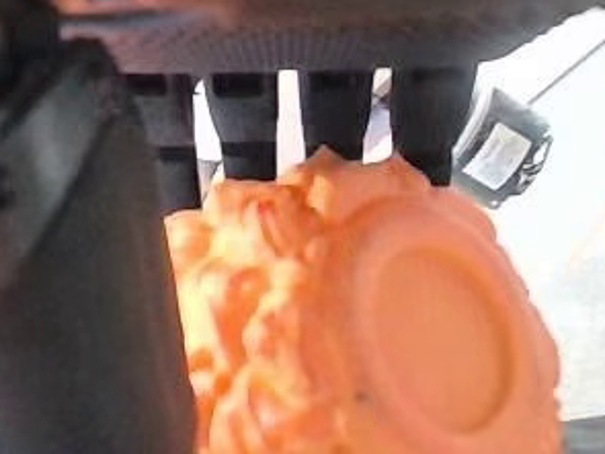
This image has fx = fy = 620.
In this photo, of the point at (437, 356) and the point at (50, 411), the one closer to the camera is the point at (50, 411).
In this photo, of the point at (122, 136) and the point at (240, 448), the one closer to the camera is the point at (122, 136).
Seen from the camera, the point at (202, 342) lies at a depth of 8.3 cm.
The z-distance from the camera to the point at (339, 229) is 8.8 cm.
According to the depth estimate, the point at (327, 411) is 7.6 cm from the camera.
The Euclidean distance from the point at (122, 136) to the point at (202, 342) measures 4.2 cm.
